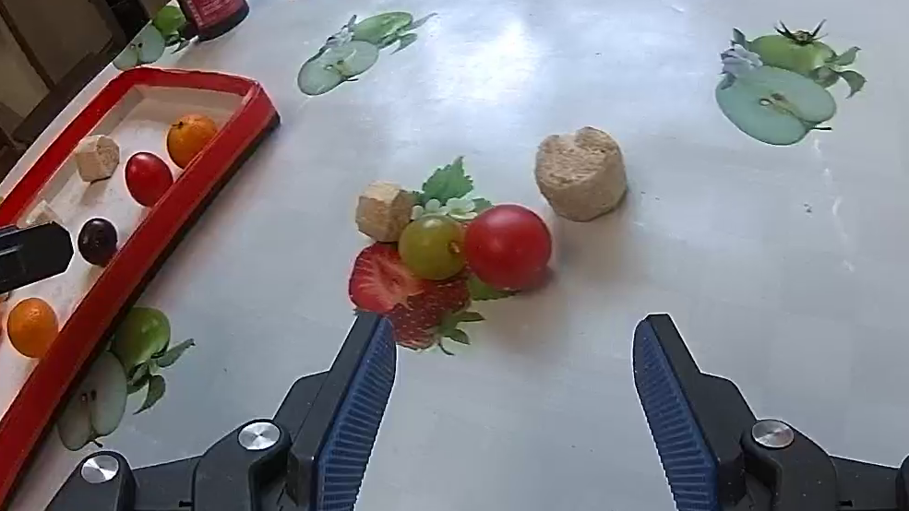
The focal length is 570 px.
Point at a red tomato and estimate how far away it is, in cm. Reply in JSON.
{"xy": [508, 242], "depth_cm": 20.0}
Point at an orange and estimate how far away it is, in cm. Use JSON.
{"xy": [31, 320], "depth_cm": 21.8}
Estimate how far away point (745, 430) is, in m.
0.077
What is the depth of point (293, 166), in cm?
29.5
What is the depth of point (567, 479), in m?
0.160
